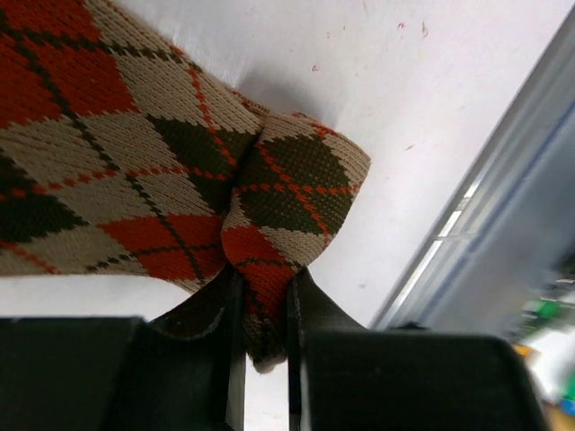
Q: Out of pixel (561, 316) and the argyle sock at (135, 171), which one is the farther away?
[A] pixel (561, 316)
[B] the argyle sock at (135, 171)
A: [A]
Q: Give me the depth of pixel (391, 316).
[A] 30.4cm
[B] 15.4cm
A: [A]
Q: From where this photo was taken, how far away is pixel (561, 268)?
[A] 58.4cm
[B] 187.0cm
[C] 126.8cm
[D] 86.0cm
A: [A]
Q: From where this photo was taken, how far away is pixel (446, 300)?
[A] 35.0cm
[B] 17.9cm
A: [A]
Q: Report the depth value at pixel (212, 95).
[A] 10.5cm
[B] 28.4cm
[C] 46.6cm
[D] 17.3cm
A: [A]
